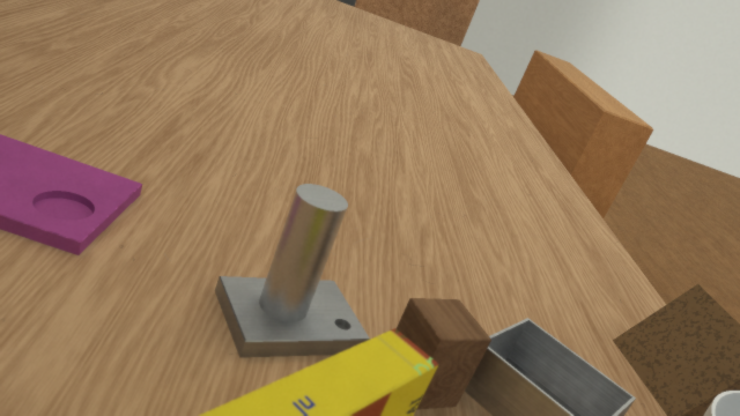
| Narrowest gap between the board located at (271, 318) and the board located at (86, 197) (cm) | 6.8 centimetres |
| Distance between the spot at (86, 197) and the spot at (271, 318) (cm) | 12.9 centimetres |
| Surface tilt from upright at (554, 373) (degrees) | 0 deg |
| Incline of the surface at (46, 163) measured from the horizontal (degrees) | 0 deg |
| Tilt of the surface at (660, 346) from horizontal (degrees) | 58 deg |
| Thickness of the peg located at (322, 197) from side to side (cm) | 2.5 centimetres |
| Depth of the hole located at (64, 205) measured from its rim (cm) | 0.5 centimetres |
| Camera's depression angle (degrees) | 23 deg |
